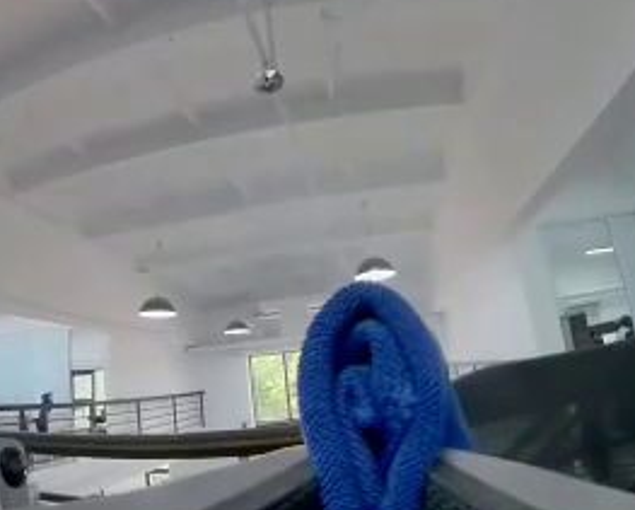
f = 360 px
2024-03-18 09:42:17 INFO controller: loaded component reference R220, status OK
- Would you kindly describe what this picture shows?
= A folded blue cloth is held up between two gripper fingers in a bright white room with a high ceiling, dome-shaped hanging lamps and a railing in the background.
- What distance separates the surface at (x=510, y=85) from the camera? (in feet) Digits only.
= 8.0
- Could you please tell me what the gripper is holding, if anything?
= The gripper is holding a folded piece of blue fabric.
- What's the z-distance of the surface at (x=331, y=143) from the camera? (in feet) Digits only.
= 13.4
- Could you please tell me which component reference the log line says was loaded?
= The log line says that component reference R220 was loaded.
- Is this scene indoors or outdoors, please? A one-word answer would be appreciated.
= Indoors
